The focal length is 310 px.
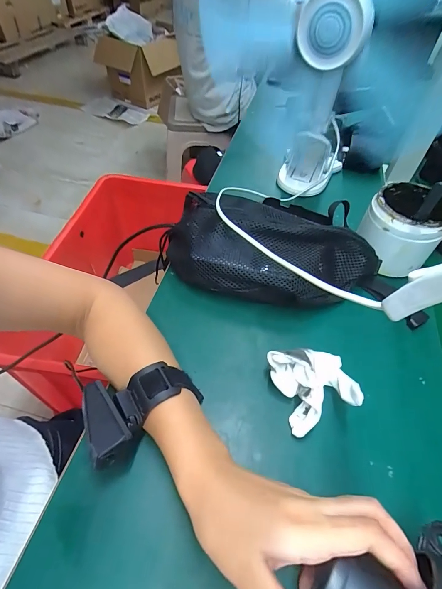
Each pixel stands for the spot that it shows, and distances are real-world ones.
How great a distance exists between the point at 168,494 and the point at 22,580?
113 mm

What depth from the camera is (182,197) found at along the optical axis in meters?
0.846

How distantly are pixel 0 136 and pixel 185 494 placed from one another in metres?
2.094

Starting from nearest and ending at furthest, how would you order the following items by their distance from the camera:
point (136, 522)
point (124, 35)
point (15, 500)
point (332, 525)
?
point (332, 525) → point (136, 522) → point (15, 500) → point (124, 35)

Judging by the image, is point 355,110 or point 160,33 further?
point 160,33

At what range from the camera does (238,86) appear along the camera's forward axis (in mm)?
955

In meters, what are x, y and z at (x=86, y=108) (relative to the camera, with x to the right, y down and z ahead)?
(-0.814, -1.125, 1.902)

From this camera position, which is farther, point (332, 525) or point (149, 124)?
point (149, 124)

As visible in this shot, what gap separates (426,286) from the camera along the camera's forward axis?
15.6cm

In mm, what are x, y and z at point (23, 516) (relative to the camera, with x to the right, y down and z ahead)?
(-196, 221, 313)

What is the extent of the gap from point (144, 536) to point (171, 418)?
9.9cm

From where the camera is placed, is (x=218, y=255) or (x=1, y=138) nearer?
(x=218, y=255)

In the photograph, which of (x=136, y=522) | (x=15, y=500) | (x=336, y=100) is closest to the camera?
(x=136, y=522)

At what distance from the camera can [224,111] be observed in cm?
106.5

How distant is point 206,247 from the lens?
1.216 ft

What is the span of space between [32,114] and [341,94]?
1.926m

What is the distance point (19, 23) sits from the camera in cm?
196.2

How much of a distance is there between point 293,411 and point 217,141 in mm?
1185

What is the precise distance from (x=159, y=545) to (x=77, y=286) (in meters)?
0.236

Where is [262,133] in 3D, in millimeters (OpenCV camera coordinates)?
(110, -423, 830)

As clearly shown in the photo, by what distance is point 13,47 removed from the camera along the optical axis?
2.001m

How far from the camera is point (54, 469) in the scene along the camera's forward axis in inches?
14.12

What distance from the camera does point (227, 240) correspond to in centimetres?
36.6
